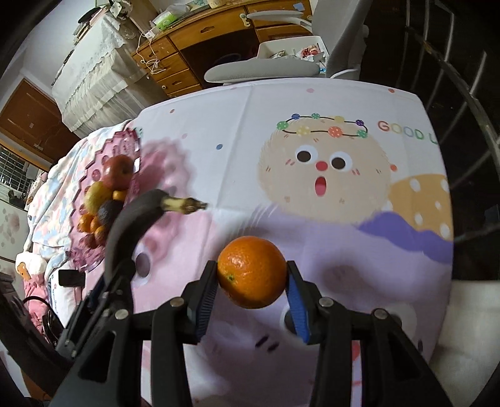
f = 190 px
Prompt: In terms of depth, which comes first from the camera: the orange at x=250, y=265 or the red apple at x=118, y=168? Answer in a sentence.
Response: Looking at the orange at x=250, y=265 and the red apple at x=118, y=168, the camera sits closer to the orange.

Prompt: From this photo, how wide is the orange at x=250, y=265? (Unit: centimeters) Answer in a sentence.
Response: The orange at x=250, y=265 is approximately 3.9 centimeters in width.

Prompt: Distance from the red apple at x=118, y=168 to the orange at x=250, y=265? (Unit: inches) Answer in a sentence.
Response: The distance from the orange at x=250, y=265 to the red apple at x=118, y=168 is 11.3 inches.

